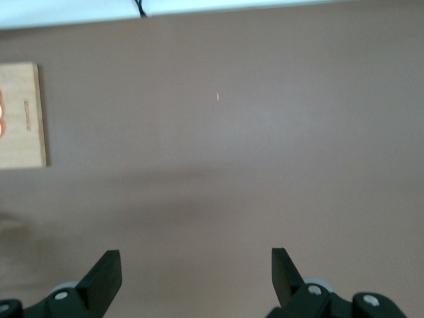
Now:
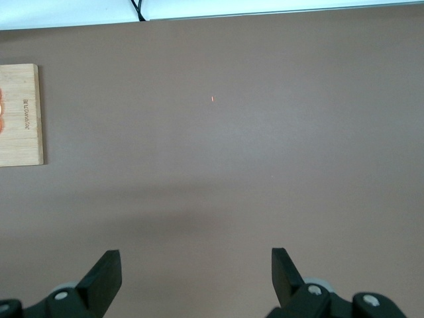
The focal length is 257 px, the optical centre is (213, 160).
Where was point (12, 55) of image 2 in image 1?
[11, 55]
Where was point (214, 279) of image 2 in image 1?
[220, 282]
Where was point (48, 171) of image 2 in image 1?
[51, 174]
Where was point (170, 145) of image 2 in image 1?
[174, 146]
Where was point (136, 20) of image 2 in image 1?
[137, 16]
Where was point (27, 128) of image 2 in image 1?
[29, 130]
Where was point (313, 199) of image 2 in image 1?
[321, 200]
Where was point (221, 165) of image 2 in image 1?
[227, 166]
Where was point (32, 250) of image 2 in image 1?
[37, 252]
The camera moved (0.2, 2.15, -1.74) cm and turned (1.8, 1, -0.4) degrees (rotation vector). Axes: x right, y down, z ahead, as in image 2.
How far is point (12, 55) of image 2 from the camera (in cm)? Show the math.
Same point in image 1: (11, 55)
Lens distortion: small
Without the rotation = (11, 55) rotated by (-1.8, -1, 0.4) degrees = (7, 62)
Shift in y = 62 - 55 = 7 px, too small to triangulate
Depth ≈ 61.1 cm
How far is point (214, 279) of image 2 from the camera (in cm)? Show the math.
Same point in image 1: (220, 282)
Lens distortion: small
Without the rotation = (220, 282) rotated by (-1.8, -1, 0.4) degrees = (215, 292)
Shift in y = 292 - 279 = 13 px
Pixels from centre = 292 - 160 = 132 px
Depth = (focal length * move down - pixels from centre * move ahead) / shift = (257 * 2.15 - 132 * (-1.74)) / 13 = (552.55 - (-229.68)) / 13 = 782.23 / 13 = 60.2 cm
